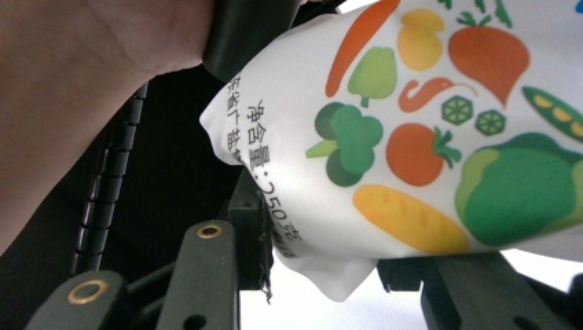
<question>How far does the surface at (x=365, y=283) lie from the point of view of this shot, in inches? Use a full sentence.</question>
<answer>The surface at (x=365, y=283) sits 8.5 inches from the camera.</answer>
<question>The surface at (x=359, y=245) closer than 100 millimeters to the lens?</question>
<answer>yep</answer>
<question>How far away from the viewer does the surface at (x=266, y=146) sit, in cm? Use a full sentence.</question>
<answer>From the lens, the surface at (x=266, y=146) is about 6.6 centimeters away.</answer>
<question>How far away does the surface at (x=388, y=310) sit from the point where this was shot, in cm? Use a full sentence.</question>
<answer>From the lens, the surface at (x=388, y=310) is about 19.1 centimeters away.</answer>
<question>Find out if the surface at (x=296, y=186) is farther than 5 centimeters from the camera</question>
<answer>yep</answer>
